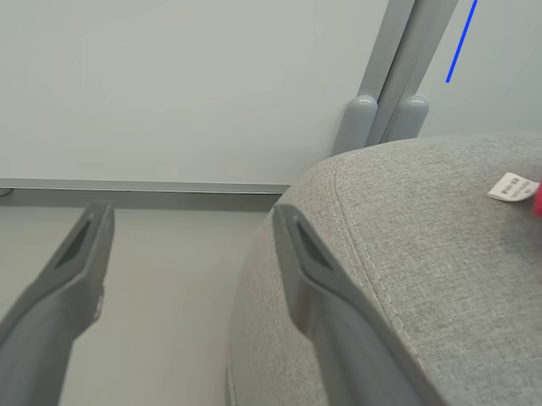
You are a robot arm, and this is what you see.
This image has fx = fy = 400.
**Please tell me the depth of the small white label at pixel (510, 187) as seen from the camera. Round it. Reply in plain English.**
Its depth is about 24 cm.

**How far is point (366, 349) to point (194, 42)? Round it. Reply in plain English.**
45 cm

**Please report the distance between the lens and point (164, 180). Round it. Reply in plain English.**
Close to 59 cm.

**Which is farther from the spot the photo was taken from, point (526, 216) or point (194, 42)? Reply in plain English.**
It's point (194, 42).

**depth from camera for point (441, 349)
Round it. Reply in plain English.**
18 cm from the camera.

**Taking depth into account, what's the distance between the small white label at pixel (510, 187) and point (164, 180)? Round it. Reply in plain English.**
I get 45 cm.

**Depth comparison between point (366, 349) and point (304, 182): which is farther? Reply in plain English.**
Point (304, 182), it's more distant.

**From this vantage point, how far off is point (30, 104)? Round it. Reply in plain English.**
Somewhere near 46 cm.

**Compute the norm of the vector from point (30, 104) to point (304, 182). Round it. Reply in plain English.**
My estimate is 39 cm.

